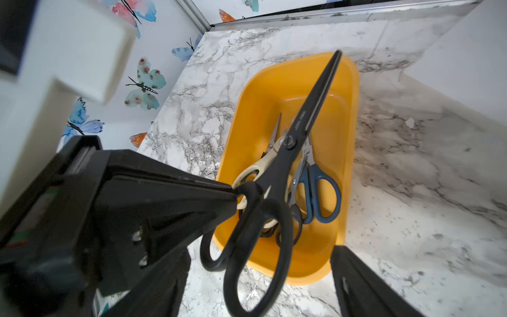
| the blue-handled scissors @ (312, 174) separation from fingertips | 6.4 in. |
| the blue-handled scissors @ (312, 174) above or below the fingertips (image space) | Above. |
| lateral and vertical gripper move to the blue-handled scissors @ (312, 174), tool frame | Right by 3.0 in, down by 1.4 in. |
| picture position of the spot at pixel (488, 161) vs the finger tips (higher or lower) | Higher. |
